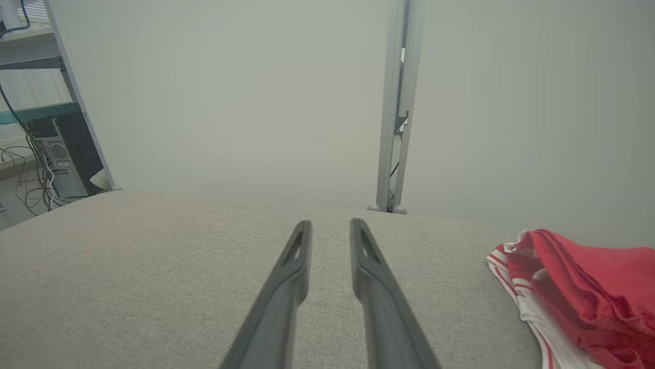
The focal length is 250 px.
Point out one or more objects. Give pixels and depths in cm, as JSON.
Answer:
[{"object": "garment", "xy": [573, 287], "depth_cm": 18.3}]

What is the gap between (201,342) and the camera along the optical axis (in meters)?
0.21

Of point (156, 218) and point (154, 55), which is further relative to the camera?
point (154, 55)

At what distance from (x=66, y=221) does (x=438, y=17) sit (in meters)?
0.83

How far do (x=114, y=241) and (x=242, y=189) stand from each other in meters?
0.48

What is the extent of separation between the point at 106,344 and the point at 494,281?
1.268ft

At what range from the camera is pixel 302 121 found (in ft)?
2.25

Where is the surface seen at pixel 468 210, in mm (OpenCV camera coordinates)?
(395, 15, 696)

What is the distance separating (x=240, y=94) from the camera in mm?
688

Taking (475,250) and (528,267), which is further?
(475,250)

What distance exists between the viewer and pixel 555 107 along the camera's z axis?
1.772 ft

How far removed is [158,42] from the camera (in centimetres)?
66.4

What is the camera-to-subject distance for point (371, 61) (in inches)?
23.32

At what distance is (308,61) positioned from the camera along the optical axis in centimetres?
61.9

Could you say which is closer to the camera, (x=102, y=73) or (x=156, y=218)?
(x=156, y=218)

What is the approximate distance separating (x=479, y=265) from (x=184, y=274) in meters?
0.35

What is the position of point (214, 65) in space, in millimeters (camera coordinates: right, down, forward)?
(-300, -373, 665)

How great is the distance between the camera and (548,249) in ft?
0.72
